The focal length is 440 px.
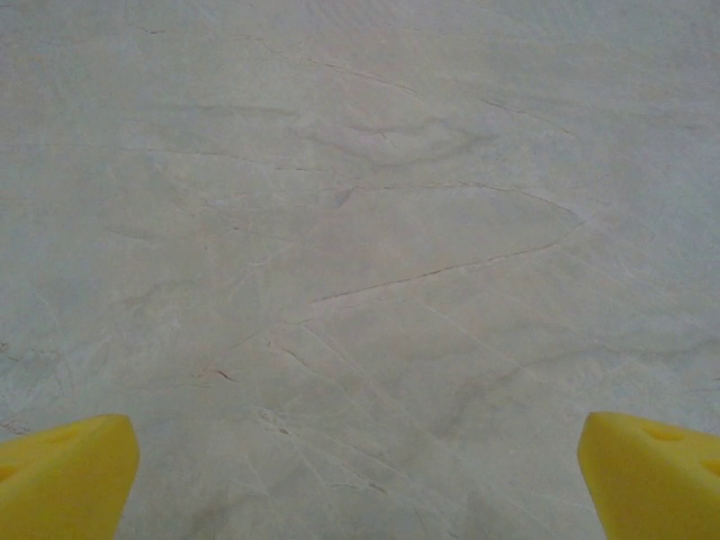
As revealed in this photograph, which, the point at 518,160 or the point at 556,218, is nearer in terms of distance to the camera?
the point at 556,218

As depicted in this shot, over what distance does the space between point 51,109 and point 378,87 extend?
0.554 ft

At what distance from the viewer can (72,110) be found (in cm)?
22.2

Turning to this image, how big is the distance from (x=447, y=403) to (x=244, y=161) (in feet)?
0.45

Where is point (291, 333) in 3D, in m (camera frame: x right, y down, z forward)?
(-0.022, 0.022, 0.155)

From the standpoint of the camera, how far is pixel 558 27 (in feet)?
0.92

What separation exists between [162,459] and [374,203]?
123mm

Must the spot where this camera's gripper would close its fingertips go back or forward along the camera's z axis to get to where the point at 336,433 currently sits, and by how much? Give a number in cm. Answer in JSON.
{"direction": "forward", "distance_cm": 4.3}

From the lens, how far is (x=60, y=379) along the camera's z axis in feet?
0.47

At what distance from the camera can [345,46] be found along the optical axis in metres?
0.26

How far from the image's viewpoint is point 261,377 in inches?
5.72

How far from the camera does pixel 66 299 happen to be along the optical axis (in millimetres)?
160

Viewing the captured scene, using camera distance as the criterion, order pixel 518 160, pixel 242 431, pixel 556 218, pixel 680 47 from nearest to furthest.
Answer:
1. pixel 242 431
2. pixel 556 218
3. pixel 518 160
4. pixel 680 47

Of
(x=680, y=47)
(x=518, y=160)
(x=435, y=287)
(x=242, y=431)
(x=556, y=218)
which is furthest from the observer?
(x=680, y=47)

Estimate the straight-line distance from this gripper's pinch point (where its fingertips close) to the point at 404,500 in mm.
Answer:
46

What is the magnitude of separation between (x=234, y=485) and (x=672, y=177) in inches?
8.85

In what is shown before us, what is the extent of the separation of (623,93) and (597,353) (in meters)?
0.17

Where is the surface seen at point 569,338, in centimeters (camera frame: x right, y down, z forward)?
(7.7, 2.4, 15.6)

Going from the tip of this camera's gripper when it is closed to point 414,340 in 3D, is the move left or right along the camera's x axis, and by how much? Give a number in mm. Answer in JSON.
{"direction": "right", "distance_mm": 20}

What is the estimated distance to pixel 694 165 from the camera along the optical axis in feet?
0.68

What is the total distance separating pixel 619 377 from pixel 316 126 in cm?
16.8

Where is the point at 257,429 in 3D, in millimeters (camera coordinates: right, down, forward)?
(-30, 49, 136)

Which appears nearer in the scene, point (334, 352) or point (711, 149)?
point (334, 352)

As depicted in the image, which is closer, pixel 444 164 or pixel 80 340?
pixel 80 340

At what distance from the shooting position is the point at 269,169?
201mm

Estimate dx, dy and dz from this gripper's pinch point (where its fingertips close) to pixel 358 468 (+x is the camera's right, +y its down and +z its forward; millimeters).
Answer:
(1, 23, 37)

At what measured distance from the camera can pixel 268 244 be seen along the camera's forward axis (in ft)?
0.58
